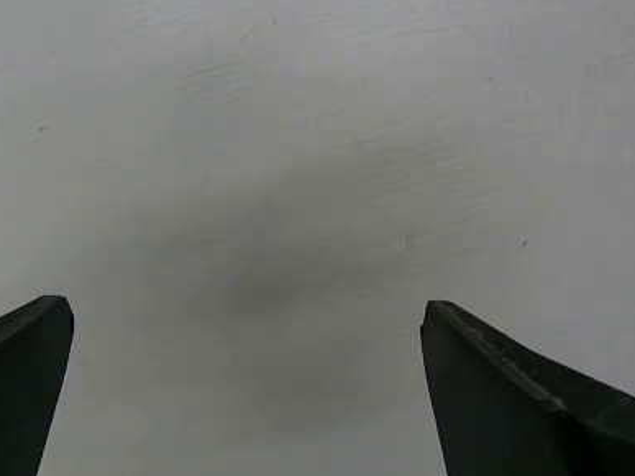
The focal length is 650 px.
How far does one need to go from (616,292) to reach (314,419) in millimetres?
157

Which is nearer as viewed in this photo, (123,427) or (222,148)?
(222,148)

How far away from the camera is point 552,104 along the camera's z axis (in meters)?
0.282

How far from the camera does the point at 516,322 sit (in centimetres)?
31.6

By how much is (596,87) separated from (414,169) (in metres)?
0.083

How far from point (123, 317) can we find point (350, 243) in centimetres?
11.2

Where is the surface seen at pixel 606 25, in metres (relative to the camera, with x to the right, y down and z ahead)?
(0.118, -0.087, 0.273)

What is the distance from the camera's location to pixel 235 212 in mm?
287

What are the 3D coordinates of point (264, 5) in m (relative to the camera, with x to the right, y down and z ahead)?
(-0.021, -0.094, 0.260)

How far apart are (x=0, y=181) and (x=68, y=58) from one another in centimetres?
6.3

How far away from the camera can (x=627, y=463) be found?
6.7 cm

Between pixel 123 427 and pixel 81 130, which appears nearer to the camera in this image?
pixel 81 130

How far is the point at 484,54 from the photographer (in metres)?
0.273

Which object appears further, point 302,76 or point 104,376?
point 104,376

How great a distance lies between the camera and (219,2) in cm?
25.8

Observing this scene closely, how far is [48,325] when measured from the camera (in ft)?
0.437

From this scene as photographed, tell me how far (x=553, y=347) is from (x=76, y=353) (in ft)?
0.762

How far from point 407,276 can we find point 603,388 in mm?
211

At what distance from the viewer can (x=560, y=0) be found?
269 millimetres

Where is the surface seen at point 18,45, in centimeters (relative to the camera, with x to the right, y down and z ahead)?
(-12.4, -8.0, 25.7)

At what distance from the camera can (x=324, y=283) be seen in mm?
302
